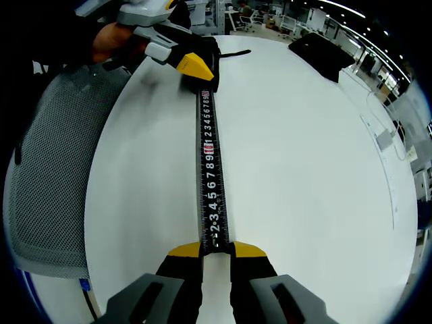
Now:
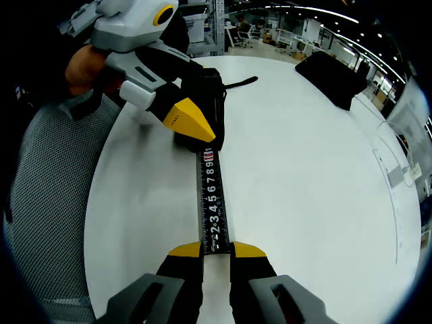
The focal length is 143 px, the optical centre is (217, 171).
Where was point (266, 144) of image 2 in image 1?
[252, 93]
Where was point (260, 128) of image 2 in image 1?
[248, 83]
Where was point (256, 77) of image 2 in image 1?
[250, 50]
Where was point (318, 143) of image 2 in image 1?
[301, 97]
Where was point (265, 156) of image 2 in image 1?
[251, 99]
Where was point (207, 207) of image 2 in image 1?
[201, 120]
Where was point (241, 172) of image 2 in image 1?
[231, 108]
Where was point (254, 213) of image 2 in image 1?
[241, 135]
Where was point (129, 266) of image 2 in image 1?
[128, 187]
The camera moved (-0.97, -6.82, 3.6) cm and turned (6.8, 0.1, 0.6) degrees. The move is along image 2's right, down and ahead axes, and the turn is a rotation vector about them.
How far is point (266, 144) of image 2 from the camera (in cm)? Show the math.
Match in image 1: (252, 93)
Lens distortion: too large to triangulate
Depth ≈ 18.3 cm
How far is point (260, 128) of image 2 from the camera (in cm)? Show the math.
Match in image 1: (248, 83)
Lens distortion: too large to triangulate
Depth ≈ 19.8 cm
